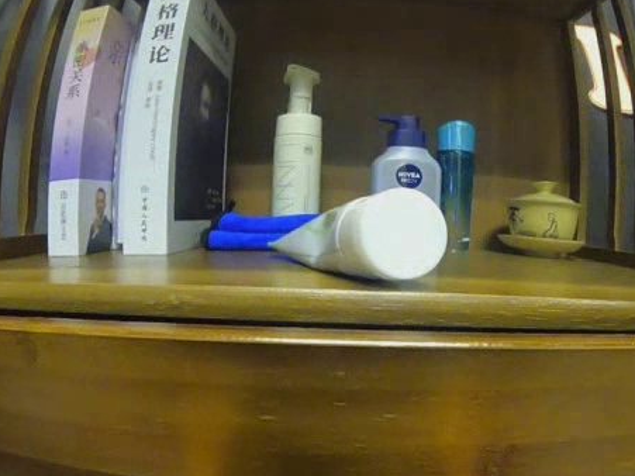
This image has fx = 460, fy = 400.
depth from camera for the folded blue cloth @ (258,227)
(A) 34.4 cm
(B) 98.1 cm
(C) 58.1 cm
A
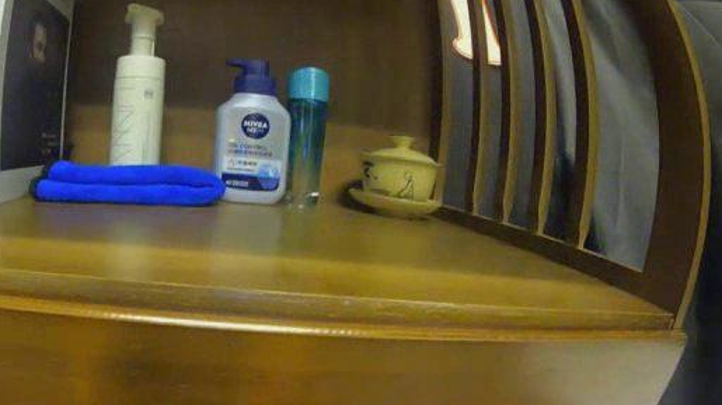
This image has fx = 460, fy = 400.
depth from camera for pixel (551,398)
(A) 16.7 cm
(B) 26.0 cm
A
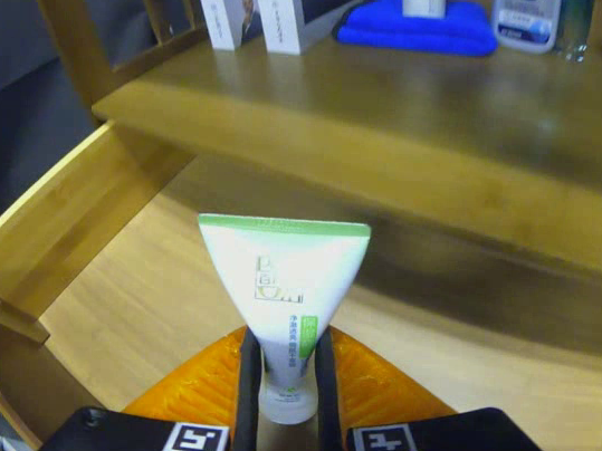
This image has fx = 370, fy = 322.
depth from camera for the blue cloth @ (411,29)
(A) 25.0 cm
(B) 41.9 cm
A
